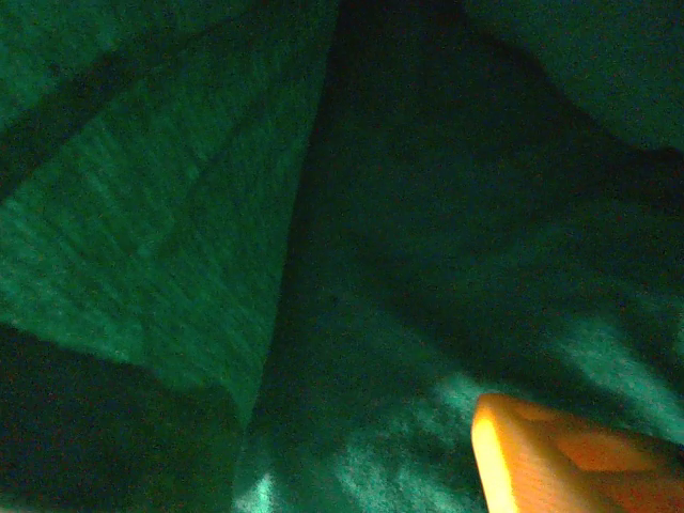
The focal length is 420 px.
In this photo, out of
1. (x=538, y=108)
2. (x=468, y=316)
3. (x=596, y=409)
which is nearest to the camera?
(x=596, y=409)

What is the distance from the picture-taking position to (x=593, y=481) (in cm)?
5.8

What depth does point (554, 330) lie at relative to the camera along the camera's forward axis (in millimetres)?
144

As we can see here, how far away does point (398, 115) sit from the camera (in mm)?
197

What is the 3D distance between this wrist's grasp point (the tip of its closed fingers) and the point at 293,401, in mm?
71

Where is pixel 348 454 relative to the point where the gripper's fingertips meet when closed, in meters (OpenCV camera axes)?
(0.000, 0.033, 0.053)

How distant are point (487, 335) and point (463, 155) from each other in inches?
3.08

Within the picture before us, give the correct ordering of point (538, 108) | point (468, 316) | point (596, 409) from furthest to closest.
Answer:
1. point (538, 108)
2. point (468, 316)
3. point (596, 409)

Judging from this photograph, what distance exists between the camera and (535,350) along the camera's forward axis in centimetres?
14.3

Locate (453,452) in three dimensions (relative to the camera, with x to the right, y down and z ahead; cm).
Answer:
(3.6, 6.4, 13.8)

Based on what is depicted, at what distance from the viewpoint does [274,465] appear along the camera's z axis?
15.1 cm

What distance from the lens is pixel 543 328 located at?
14.5 cm

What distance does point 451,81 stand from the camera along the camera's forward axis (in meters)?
0.196

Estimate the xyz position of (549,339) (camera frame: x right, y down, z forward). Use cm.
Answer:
(7.1, 2.7, 14.3)

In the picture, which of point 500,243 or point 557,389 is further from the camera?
point 500,243

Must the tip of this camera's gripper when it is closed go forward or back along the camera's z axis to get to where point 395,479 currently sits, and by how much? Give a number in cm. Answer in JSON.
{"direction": "forward", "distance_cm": 4.6}

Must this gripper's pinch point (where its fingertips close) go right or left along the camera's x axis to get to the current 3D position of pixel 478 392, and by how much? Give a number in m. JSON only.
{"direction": "right", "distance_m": 0.045}

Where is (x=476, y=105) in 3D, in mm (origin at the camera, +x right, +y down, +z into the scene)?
(60, -70, 188)

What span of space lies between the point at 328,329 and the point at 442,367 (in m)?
0.046

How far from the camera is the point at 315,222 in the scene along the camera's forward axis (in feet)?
0.612

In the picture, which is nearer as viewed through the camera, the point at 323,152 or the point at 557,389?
the point at 557,389

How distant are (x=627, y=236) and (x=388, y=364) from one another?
98mm

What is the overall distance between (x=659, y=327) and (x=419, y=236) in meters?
0.087

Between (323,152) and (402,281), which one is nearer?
(402,281)

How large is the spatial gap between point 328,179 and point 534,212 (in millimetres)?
89

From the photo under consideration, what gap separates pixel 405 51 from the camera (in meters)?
0.209

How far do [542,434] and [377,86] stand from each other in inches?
7.08
